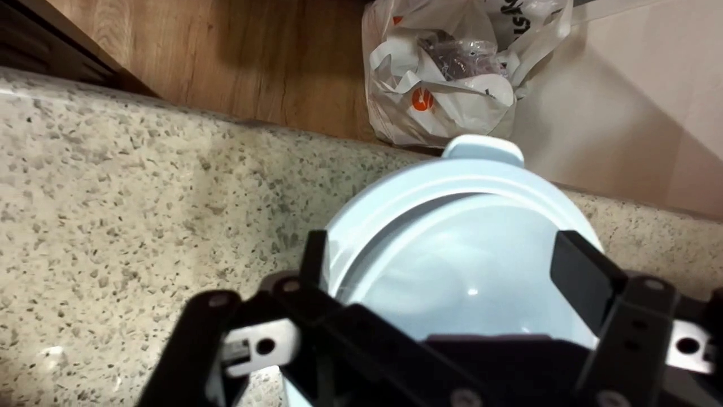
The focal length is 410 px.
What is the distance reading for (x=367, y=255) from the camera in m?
0.188

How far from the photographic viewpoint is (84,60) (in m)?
0.623

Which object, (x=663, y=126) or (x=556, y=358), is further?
(x=663, y=126)

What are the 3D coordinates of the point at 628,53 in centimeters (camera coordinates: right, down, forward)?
(48.6, -27.7, 76.1)

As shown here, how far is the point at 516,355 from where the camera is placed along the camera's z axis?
9.1 cm

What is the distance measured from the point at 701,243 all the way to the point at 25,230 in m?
0.554

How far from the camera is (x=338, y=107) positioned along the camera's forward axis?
44.36 inches

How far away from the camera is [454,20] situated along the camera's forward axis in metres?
0.838

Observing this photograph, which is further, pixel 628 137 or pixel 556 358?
pixel 628 137

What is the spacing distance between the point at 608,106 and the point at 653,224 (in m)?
0.484

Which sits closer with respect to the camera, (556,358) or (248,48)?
(556,358)

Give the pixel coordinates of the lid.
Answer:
(480, 254)

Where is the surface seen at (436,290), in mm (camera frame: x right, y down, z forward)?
(47, 56, 272)

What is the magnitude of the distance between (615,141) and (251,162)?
0.745 metres

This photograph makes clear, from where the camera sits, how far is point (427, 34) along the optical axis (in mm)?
824

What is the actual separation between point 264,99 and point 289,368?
1016 mm

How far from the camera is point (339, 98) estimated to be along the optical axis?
1.126m

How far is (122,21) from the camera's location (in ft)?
3.001
